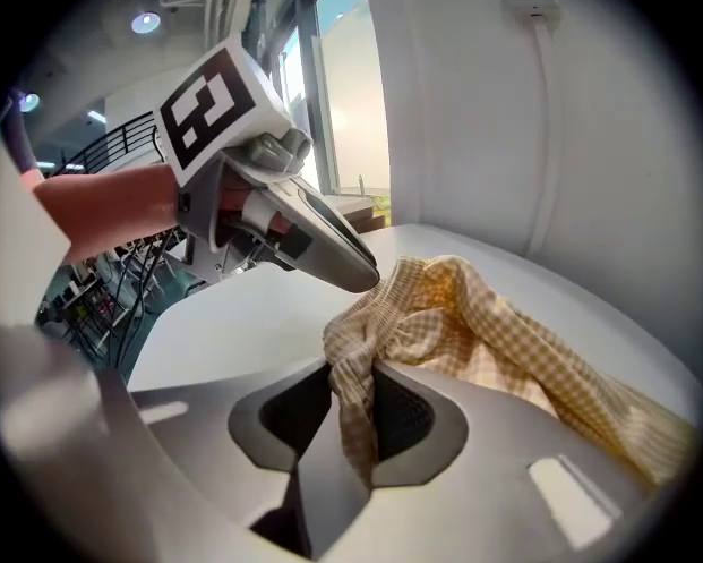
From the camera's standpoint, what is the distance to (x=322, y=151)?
3.618 feet

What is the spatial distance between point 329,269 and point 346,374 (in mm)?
67

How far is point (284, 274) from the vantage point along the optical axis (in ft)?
0.89

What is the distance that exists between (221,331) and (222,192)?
16.8cm

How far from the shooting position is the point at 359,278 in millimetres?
125

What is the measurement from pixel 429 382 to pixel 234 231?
142mm

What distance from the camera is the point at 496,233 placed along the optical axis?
28.3 centimetres

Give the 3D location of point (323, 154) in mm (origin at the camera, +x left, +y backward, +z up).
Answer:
(216, -1113, 964)

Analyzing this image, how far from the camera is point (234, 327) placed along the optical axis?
0.18 m

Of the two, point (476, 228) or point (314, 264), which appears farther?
point (476, 228)

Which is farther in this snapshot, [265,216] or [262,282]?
[262,282]

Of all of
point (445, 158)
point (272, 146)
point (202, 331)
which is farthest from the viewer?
point (445, 158)

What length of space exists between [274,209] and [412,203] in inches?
16.62

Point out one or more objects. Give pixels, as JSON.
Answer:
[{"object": "pants", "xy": [499, 323]}]

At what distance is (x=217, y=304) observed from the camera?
0.22m

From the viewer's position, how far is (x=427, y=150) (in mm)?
320

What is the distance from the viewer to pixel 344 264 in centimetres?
11.5

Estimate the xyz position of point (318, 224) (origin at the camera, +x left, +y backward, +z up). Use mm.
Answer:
(20, -102, 35)
